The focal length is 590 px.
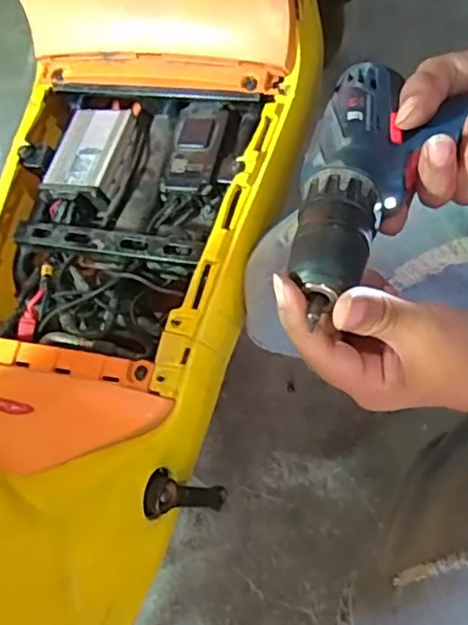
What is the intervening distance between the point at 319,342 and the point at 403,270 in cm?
19.6

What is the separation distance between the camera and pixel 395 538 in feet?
1.383

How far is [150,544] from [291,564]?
29.4 centimetres

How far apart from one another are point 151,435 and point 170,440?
20mm

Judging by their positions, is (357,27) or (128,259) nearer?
(128,259)

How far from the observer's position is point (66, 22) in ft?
2.127

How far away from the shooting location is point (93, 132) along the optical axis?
0.659 metres

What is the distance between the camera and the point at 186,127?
627mm

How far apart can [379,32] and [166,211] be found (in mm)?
459

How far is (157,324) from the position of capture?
578 mm

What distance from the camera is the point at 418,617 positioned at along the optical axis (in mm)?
382

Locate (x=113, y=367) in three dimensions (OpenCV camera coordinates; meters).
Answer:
(-0.095, 0.049, 0.521)

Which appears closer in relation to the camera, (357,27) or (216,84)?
(216,84)

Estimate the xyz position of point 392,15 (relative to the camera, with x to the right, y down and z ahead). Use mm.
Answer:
(235, -425, 844)

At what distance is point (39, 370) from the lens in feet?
1.762

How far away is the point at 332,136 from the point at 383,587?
31.2 cm

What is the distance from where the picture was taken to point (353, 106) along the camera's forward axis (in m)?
0.348

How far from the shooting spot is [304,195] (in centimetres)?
32.7

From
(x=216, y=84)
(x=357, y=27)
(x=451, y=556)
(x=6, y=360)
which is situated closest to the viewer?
(x=451, y=556)

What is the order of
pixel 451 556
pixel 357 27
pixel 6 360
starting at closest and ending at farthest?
pixel 451 556 < pixel 6 360 < pixel 357 27

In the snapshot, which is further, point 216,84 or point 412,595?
point 216,84

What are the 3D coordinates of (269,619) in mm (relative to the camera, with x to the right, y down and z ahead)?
(47, 372, 689)

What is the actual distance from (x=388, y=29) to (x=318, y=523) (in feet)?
2.251
